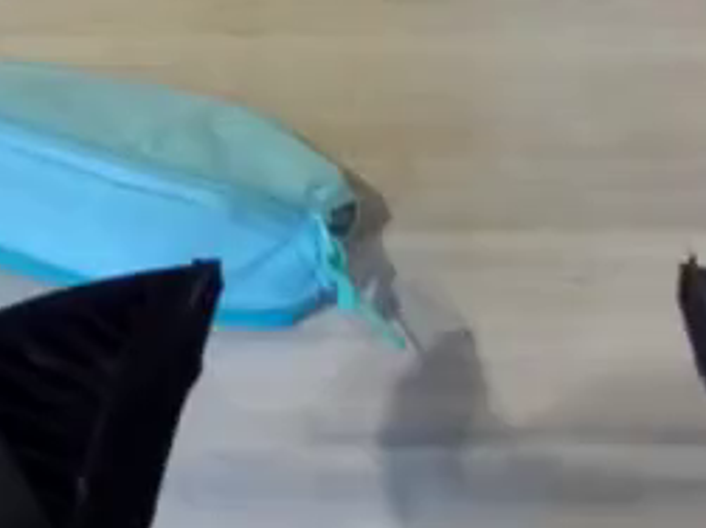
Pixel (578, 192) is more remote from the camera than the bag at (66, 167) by 6.7 centimetres.
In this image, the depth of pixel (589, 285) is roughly 42.6 centimetres.
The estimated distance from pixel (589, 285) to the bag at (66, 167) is 21.1 centimetres.
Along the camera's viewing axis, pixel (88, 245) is 40.2 centimetres out.
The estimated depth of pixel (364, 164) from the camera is 44.8 centimetres.
